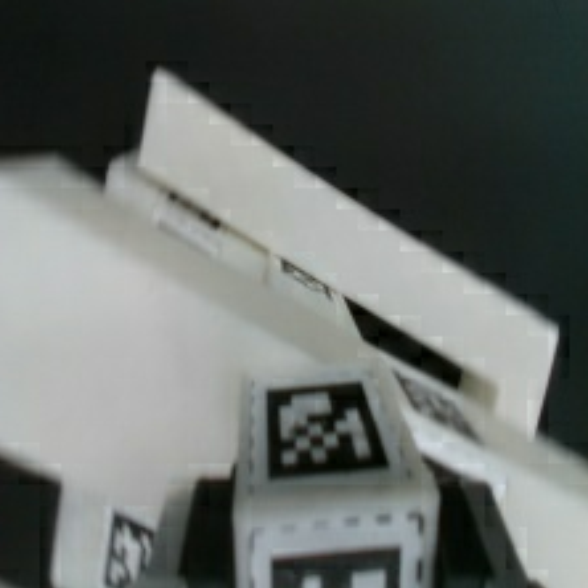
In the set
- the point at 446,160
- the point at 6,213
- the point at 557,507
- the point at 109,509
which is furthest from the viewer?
the point at 446,160

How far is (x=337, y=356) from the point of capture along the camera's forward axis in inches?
4.08

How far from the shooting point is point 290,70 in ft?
0.59

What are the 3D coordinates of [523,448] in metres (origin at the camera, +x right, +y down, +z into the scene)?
(0.064, 0.024, 0.117)

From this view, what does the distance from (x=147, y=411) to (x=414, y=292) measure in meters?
0.11

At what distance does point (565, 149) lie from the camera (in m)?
0.19

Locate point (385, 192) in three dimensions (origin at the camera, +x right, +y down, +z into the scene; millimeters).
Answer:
(42, -26, 190)

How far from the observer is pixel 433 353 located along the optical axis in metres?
0.20

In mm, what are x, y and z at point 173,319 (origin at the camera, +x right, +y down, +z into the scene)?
(-26, 3, 89)

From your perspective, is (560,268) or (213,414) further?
(560,268)

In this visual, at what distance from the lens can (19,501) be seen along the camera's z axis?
19.6cm

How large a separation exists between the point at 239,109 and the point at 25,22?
9.0 centimetres

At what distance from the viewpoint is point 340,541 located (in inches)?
2.39

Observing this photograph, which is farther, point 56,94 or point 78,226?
point 56,94

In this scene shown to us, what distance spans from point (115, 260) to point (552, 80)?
191 millimetres

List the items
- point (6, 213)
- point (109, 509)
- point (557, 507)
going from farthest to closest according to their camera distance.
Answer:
point (109, 509) > point (557, 507) > point (6, 213)

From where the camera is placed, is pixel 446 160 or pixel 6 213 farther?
pixel 446 160

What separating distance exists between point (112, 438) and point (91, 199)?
0.03 meters

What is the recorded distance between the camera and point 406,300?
0.17 meters

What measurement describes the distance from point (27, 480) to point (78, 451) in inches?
5.24

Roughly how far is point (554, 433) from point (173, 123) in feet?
0.65

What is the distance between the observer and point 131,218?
4.21 inches

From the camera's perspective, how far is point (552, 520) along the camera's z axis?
107 mm
